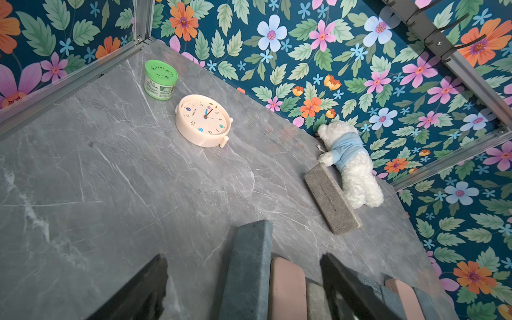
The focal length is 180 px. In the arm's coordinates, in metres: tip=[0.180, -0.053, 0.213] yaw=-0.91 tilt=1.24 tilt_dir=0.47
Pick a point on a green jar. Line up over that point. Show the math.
Green jar: pixel (161, 80)
Where the gripper would land: (169, 302)
Gap right in the image ≈ -0.126 m
Gap up in the image ≈ 0.349 m
Image right, in the arm's axes = (cos(yaw), sin(yaw)) = (cos(-0.91), sin(-0.91)) = (0.614, -0.790)
Image up, in the arm's axes = (-sin(yaw), cos(yaw)) = (0.790, 0.614)
Move = gap right × image right + gap up × image up = -0.126 × (0.614, -0.790) + 0.349 × (0.790, 0.614) = (0.198, 0.314) m
New position = tip + move = (0.180, -0.053) + (0.198, 0.314) = (0.378, 0.261) m
Length of the move = √(0.198² + 0.314²) = 0.371 m
Lined up to begin with (within 0.02 m)? 0.371 ≥ 0.02, so no
